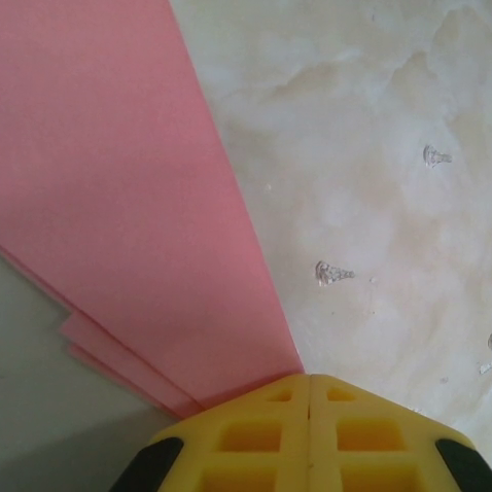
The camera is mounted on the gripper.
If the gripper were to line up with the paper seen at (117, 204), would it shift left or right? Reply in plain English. The paper seen at (117, 204)? left.
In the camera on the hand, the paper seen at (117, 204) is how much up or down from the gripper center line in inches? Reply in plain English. The paper seen at (117, 204) is 1.9 inches up.
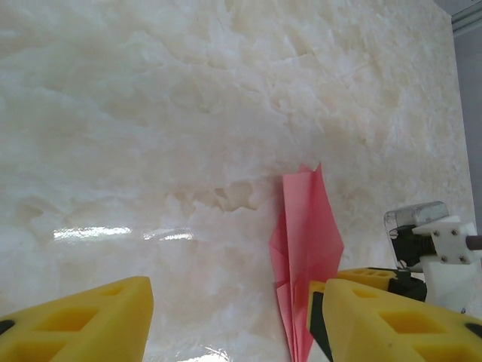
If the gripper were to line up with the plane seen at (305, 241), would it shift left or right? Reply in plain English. The plane seen at (305, 241)? right.
